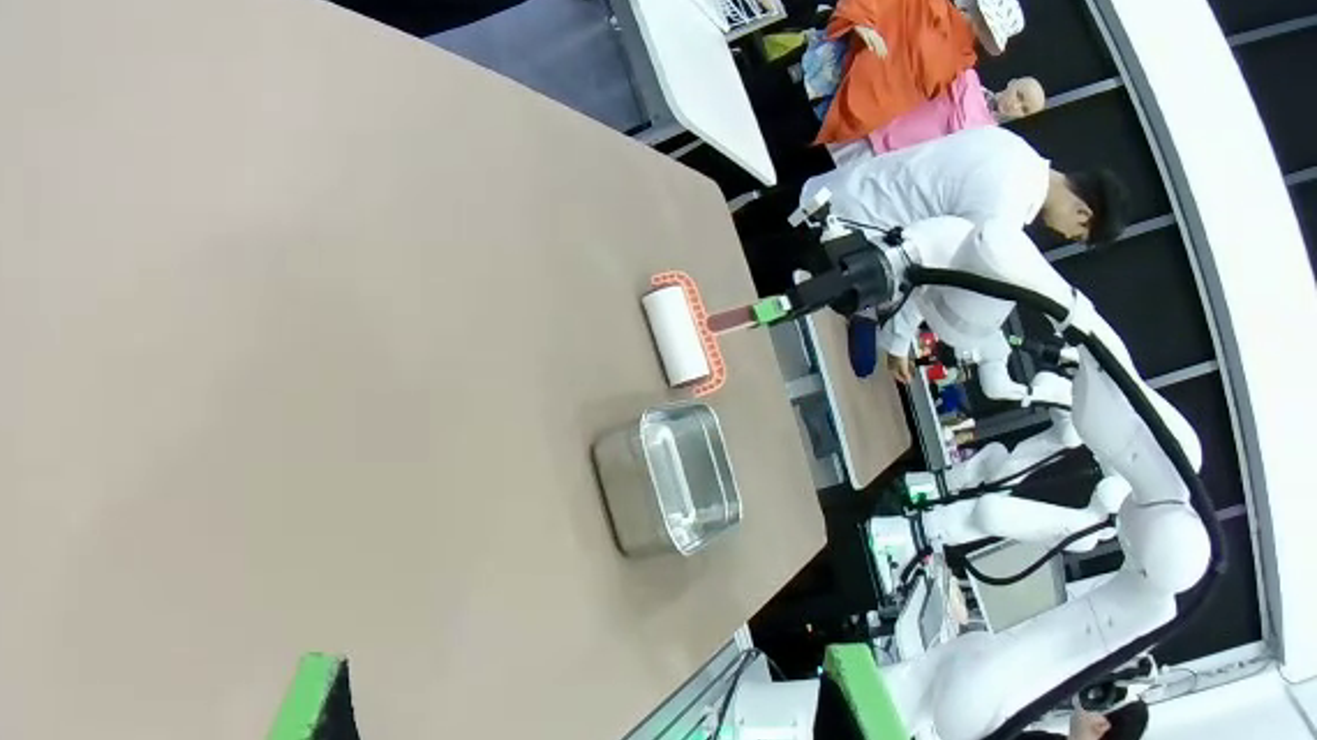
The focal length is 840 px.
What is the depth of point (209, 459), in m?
0.386
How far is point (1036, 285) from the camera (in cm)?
84.0
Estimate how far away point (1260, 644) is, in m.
3.514
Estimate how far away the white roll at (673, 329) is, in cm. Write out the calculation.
True size ≈ 10.2 cm
Endpoints: (661, 290), (691, 382)
Size in pixels = sqrt((691 - 661)^2 + (382 - 290)^2) = 97 px
Distance = focal length * true size / size in pixels = 840 * 10.2 / 97 = 88.3 cm
